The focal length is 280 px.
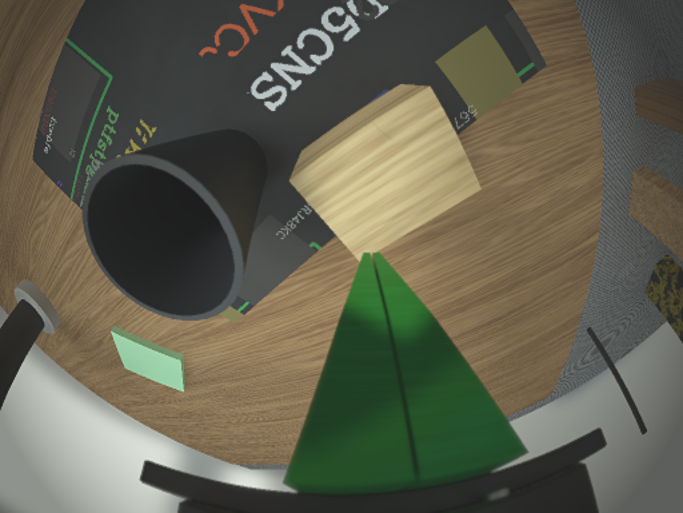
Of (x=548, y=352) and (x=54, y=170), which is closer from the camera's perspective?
(x=54, y=170)

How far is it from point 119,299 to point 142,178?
200mm

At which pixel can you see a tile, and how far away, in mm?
(150,360), 261 mm

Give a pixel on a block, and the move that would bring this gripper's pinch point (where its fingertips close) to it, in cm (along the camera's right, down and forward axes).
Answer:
(386, 170), offset (0.7, -3.9, 0.2)

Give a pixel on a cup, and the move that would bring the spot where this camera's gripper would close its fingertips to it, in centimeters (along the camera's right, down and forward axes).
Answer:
(175, 225), offset (-9.6, -2.1, 2.2)

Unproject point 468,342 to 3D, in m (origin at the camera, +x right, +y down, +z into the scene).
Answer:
(0.135, 0.091, 0.261)

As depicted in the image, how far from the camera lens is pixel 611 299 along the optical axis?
5.041ft

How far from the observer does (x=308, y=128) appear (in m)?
0.137

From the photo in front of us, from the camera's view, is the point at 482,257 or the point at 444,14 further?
the point at 482,257

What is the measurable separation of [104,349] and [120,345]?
7.6cm

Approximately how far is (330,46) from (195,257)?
125mm

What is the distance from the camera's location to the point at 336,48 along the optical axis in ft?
0.366

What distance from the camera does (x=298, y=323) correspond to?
0.756 ft

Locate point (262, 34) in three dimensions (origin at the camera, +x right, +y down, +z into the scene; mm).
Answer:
(-40, -113, 104)

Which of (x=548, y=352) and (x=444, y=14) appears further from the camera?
(x=548, y=352)

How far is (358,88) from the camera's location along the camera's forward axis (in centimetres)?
12.5

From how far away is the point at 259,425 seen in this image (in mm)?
391

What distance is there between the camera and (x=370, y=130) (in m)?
0.094

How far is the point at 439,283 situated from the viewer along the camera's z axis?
0.683 ft

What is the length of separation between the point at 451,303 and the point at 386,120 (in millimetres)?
178
